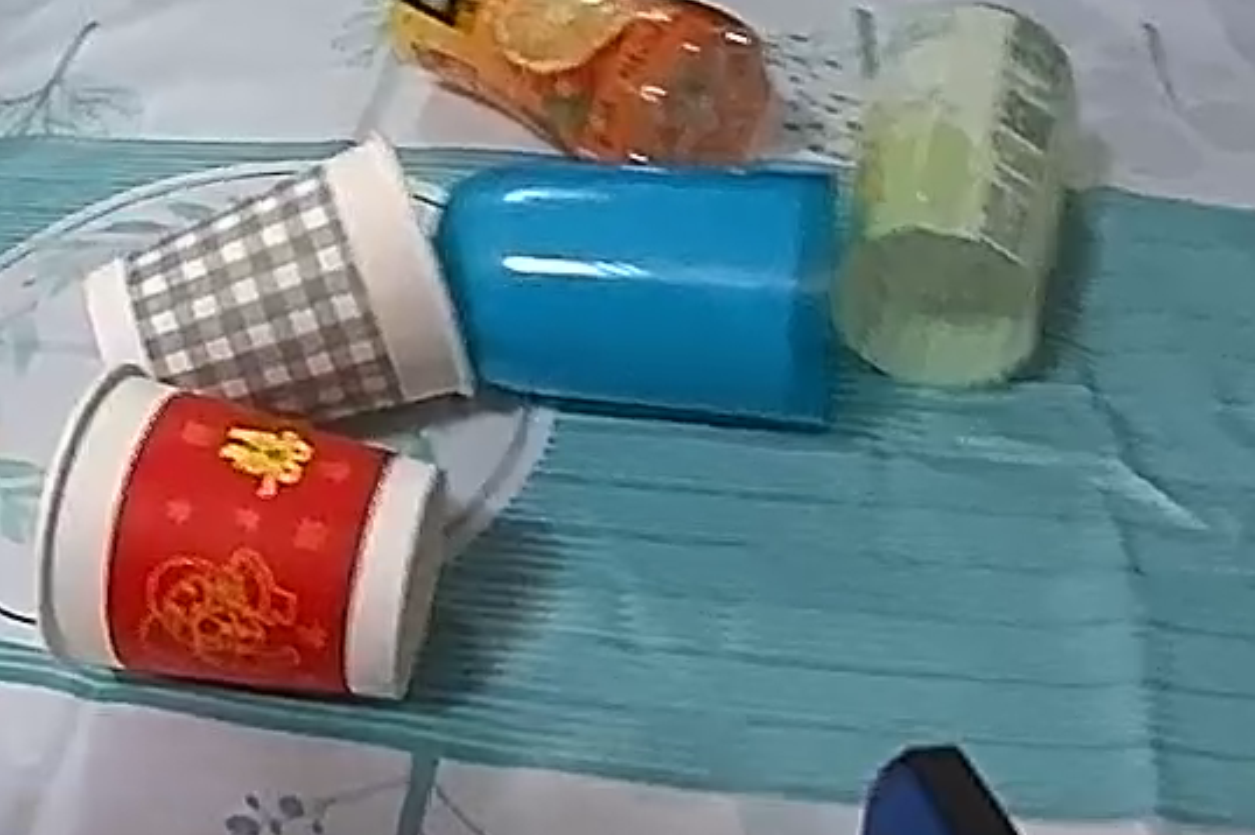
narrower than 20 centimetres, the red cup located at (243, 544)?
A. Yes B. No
A.
